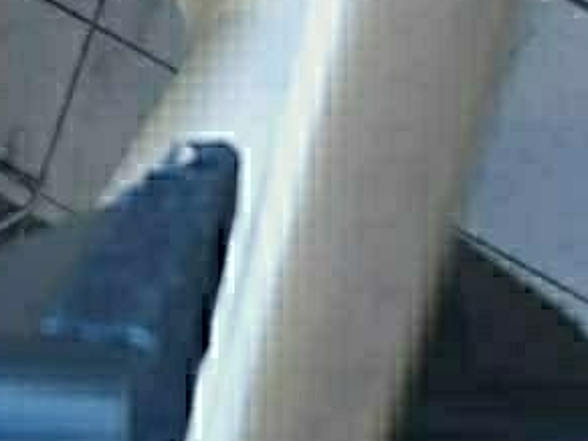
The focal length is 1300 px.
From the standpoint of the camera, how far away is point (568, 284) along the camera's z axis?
1.139 meters

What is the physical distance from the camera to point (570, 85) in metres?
0.992

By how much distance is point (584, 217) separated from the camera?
3.546 feet

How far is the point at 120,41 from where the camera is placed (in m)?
1.097

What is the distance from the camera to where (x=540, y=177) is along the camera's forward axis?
1065 mm

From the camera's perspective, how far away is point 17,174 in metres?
1.258

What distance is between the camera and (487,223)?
1123 millimetres

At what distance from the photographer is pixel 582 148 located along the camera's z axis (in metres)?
1.032
